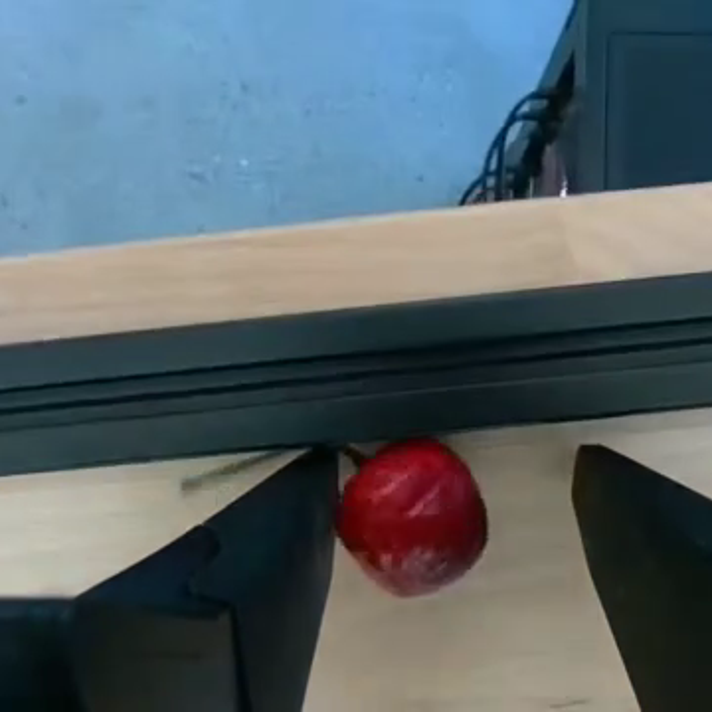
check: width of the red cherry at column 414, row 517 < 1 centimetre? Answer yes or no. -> No.
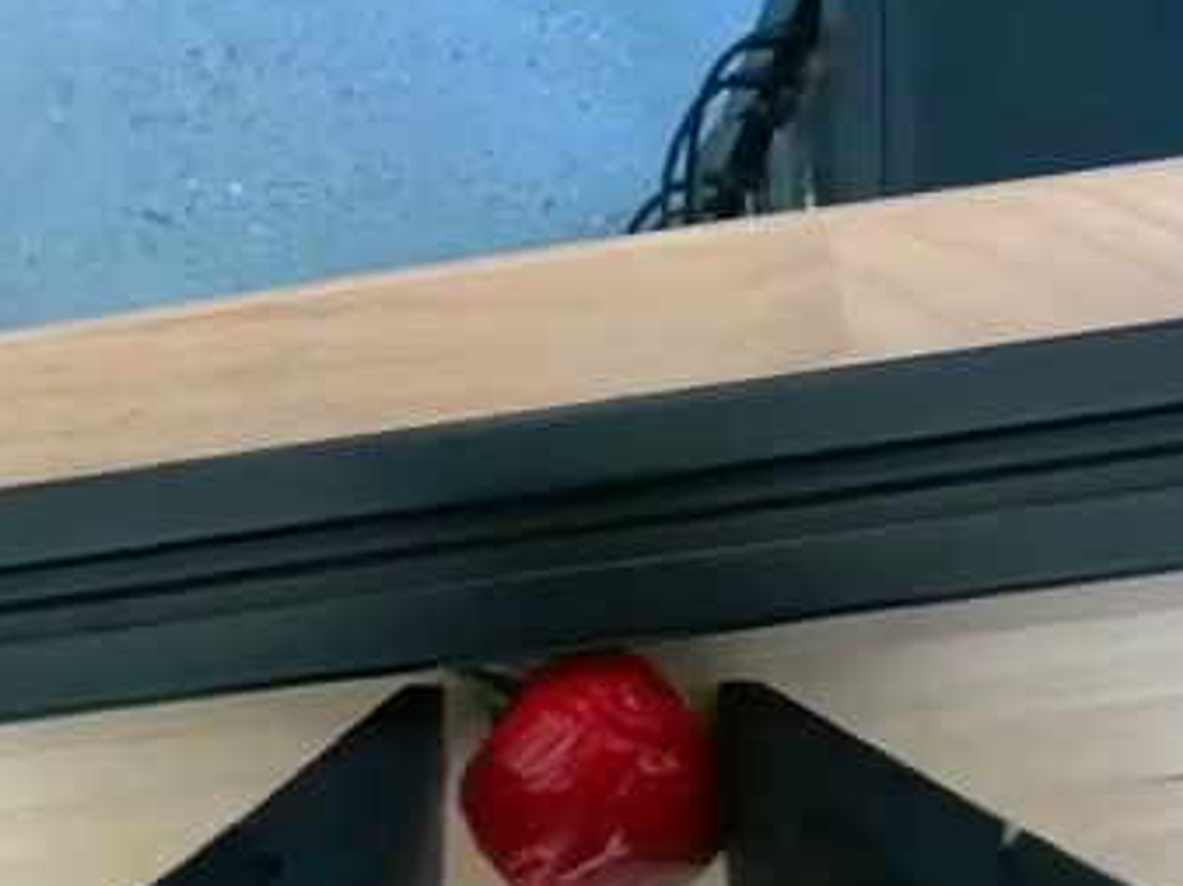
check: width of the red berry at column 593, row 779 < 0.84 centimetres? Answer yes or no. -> No.
